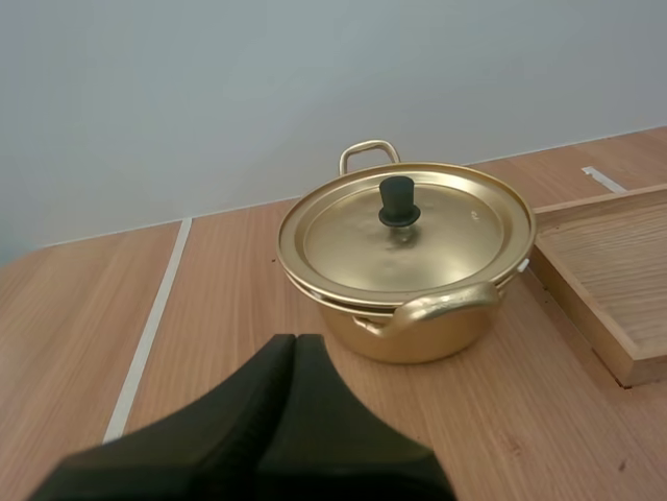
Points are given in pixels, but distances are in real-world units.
Going straight from the spot at pixel column 77, row 181 to the spot at pixel column 597, row 361 covers 20 inches.
Relative to the camera, the spot at pixel column 411, row 103 sits at a depth of 17 inches.
The camera is separated from the spot at pixel column 58, row 239 by 19 inches.
